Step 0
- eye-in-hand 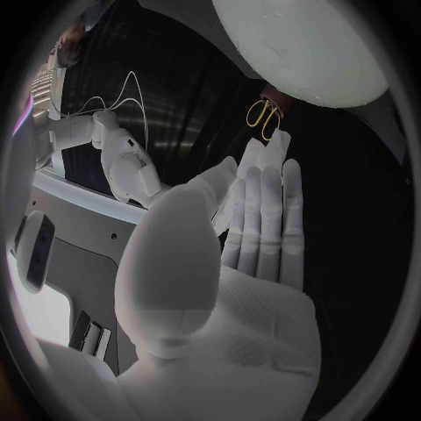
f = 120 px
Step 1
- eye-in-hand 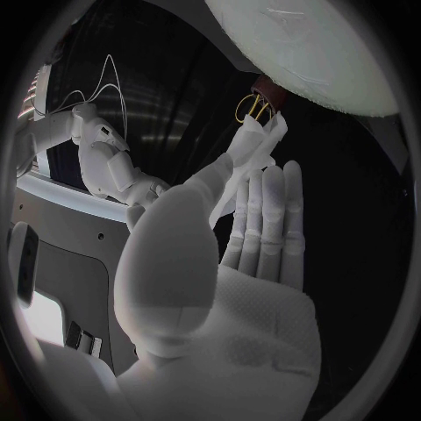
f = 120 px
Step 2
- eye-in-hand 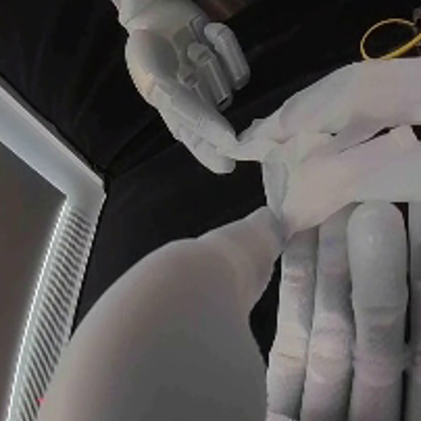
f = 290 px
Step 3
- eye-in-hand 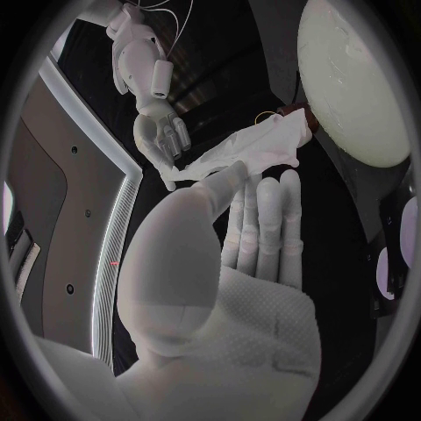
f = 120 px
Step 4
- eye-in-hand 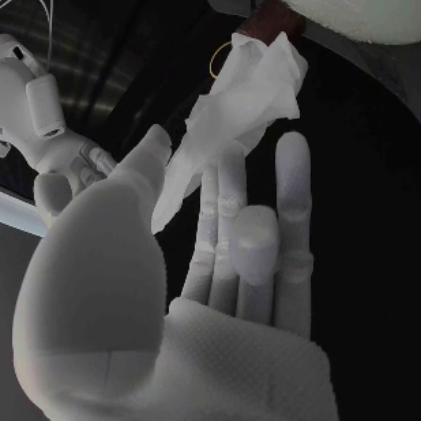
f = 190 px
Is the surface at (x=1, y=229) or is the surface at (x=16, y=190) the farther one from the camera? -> surface at (x=16, y=190)
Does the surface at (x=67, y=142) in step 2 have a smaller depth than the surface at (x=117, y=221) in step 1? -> No
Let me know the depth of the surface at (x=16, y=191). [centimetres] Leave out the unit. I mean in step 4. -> 86.5
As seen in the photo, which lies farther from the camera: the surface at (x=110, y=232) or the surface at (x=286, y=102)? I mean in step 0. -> surface at (x=110, y=232)
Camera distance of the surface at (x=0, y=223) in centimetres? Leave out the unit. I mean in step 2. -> 107.6
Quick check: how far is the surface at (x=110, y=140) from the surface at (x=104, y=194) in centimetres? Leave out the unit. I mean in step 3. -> 51.1
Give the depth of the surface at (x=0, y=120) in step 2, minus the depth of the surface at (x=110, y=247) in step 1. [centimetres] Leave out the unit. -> 22.0
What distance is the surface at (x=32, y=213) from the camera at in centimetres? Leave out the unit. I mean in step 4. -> 95.3
